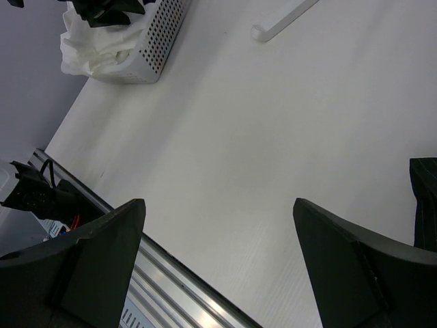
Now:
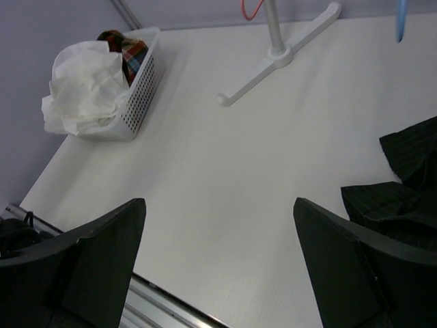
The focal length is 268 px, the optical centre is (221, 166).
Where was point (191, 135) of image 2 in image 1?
[217, 79]
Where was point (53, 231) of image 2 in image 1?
[73, 181]
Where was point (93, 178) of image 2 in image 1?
[111, 126]
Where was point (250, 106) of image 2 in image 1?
[294, 41]
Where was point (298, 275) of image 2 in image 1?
hidden
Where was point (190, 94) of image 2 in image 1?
[219, 27]
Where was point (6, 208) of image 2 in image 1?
[34, 153]
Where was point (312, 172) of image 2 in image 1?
[369, 134]
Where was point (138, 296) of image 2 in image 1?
[150, 262]
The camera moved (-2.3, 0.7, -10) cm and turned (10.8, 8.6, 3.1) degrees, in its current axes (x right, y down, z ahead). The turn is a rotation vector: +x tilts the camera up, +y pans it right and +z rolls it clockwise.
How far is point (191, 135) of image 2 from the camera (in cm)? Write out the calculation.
In image 1: (217, 79)
Lens distortion: small
Corrected for the turn = (217, 79) rotated by (-10.8, -8.6, -3.1) degrees = (174, 133)
Parallax in x = 174 - 191 = -17 px
Pixels from centre = 174 - 221 = -47 px
Depth = (focal length × move right - pixels from centre × move ahead) / parallax = (268 × (-2.3) - (-47) × (-10)) / (-17) = (-616.4 - 470) / (-17) = -1086.4 / (-17) = 63.9 cm
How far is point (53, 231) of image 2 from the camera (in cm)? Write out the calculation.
In image 1: (73, 181)
Lens distortion: small
Corrected for the turn = (73, 181) rotated by (-10.8, -8.6, -3.1) degrees = (11, 248)
Parallax in x = 11 - 53 = -42 px
Pixels from centre = 11 - 221 = -210 px
Depth = (focal length × move right - pixels from centre × move ahead) / parallax = (268 × (-2.3) - (-210) × (-10)) / (-42) = (-616.4 - 2100) / (-42) = -2716.4 / (-42) = 64.7 cm
